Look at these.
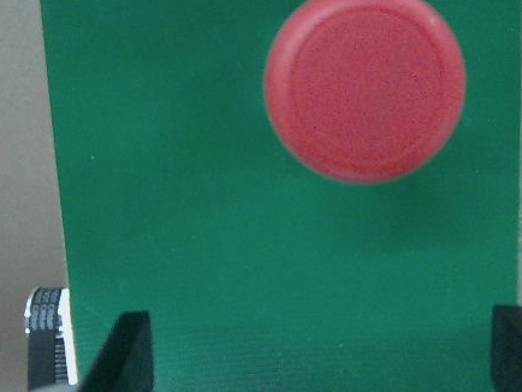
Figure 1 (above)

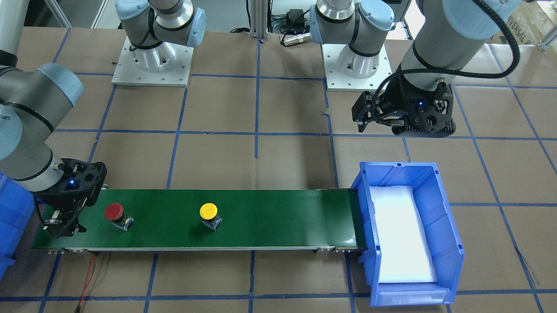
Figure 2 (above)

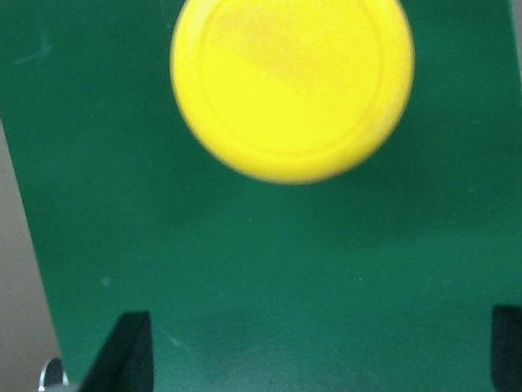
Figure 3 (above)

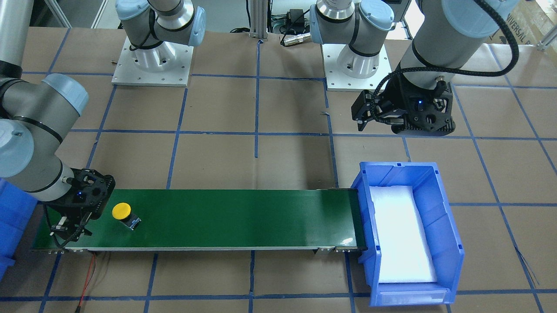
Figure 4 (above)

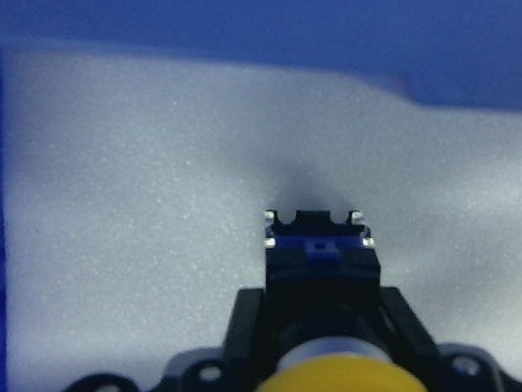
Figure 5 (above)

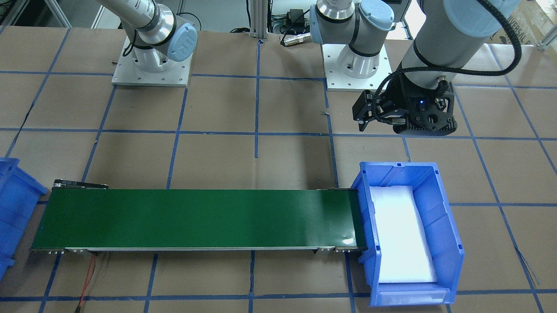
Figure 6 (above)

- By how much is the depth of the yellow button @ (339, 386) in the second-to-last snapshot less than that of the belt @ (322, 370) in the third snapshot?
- 69 millimetres.
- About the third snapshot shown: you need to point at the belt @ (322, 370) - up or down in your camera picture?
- Down.
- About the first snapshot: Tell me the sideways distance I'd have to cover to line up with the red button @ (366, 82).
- 13 millimetres to the right.
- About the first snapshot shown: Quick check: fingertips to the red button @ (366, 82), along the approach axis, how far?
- 5 millimetres.
